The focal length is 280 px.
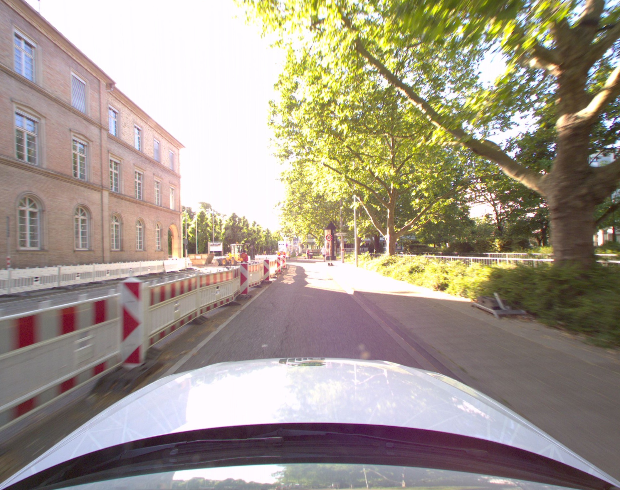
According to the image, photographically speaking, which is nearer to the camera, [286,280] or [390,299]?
[390,299]

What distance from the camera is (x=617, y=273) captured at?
4.85m

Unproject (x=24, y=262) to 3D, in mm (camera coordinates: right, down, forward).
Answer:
(-13795, 812, 13136)

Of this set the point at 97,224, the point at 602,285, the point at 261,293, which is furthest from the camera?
the point at 97,224

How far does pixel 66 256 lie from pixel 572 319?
21.1 m

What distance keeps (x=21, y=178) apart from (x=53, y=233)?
3.03 m

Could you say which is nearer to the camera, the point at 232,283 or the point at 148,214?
the point at 232,283

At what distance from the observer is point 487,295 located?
643 centimetres

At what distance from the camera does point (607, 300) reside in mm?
4453

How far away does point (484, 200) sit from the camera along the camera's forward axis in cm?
1888

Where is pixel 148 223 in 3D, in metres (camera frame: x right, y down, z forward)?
(-14.36, -1.83, 24.67)

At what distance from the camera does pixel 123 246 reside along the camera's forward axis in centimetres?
2109

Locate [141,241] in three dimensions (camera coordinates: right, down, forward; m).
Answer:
(-14.58, -0.31, 23.96)

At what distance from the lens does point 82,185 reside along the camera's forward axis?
55.4ft

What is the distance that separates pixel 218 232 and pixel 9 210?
169ft

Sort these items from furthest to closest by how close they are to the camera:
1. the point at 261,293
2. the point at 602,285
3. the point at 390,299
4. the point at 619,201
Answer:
the point at 619,201 → the point at 261,293 → the point at 390,299 → the point at 602,285

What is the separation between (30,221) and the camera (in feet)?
46.3

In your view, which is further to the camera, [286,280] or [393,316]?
[286,280]

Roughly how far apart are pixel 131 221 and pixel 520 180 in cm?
2455

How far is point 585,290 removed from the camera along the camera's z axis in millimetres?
4874

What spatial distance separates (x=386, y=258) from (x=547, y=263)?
1153cm

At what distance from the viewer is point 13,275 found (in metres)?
10.7

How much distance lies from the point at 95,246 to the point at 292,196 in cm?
2278
